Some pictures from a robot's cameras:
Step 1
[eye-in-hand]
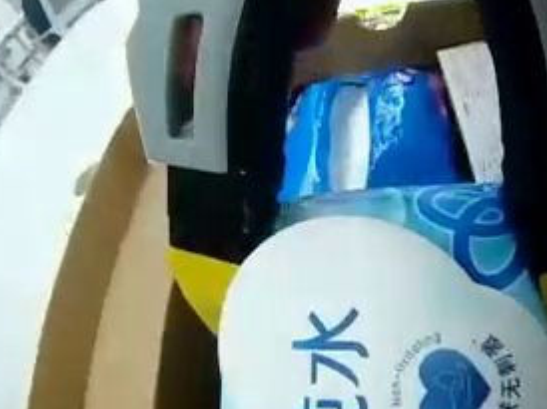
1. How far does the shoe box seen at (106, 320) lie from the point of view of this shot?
~26.4 cm
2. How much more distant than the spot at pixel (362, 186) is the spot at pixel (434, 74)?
~2.8 cm
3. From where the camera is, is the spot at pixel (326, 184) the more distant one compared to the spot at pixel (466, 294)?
yep
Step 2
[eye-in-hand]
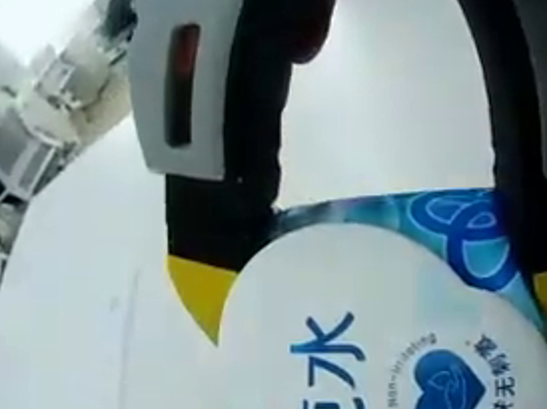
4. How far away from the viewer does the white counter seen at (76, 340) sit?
~50.8 cm
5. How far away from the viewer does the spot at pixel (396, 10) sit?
~52.7 cm
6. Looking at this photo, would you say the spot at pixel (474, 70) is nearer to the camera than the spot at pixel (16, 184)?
yep
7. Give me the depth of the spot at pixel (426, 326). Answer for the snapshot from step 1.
~7.6 cm
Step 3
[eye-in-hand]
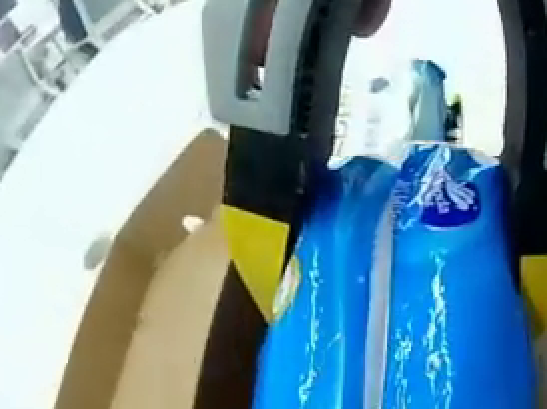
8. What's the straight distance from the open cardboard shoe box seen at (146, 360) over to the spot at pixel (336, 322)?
~20.4 cm
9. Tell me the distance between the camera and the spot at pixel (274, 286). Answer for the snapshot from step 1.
~9.4 cm
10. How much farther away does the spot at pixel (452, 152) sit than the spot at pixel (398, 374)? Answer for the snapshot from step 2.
~25.5 cm
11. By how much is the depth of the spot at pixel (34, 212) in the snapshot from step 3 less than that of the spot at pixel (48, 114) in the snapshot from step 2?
295.7 cm
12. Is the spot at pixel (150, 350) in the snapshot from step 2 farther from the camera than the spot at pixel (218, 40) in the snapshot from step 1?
yep
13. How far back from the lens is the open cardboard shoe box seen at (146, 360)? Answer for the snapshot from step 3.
~25.7 cm
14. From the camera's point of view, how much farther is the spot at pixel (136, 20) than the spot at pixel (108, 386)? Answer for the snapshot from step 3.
~248.2 cm
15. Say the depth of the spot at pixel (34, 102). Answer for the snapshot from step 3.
~226.0 cm
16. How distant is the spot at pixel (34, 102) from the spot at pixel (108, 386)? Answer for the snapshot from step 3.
~254.7 cm
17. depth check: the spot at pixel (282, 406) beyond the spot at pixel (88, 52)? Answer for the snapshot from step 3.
nope
